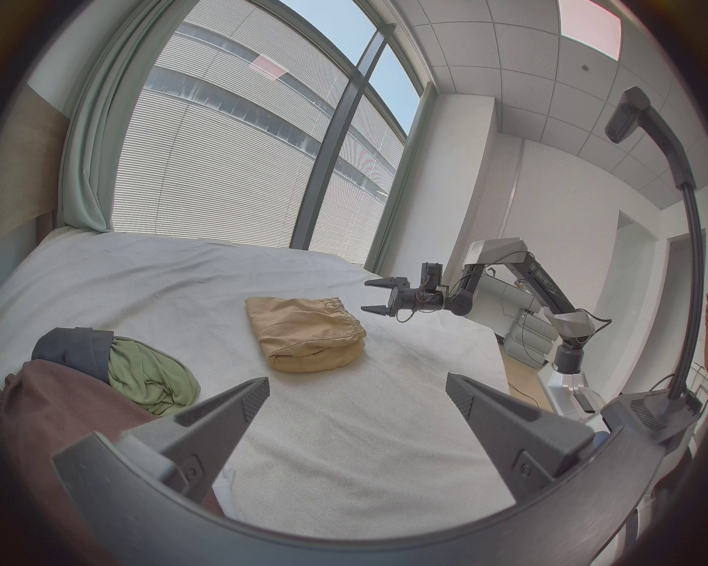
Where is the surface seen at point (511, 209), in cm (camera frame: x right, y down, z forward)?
(217.5, -101.6, 206.1)

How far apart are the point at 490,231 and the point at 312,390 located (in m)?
2.904

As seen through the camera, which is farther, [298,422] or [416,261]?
[416,261]

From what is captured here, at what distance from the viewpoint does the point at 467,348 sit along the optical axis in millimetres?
648

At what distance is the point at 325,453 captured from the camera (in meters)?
0.193

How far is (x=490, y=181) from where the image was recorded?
84.56 inches

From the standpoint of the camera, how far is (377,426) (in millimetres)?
256

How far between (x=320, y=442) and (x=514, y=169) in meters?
3.445

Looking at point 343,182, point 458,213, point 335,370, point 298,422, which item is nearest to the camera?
point 298,422

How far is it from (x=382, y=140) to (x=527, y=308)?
273.7 centimetres

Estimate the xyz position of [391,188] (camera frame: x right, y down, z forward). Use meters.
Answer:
(0.427, -1.084, 2.029)

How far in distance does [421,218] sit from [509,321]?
186.8 cm

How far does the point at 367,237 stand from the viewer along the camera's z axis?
2.249 meters

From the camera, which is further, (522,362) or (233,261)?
(522,362)

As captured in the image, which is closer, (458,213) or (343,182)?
(343,182)

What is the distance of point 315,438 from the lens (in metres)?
0.209

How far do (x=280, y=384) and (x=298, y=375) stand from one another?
0.128 feet

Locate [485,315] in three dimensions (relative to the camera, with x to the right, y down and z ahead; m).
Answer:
(1.854, 0.459, 2.334)

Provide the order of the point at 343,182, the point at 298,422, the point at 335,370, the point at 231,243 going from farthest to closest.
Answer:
the point at 343,182
the point at 231,243
the point at 335,370
the point at 298,422

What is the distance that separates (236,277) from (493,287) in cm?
271.6

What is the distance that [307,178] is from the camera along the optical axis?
55.35 inches

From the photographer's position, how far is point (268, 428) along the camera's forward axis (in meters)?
0.199

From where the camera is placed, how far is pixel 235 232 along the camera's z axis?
114.1 centimetres
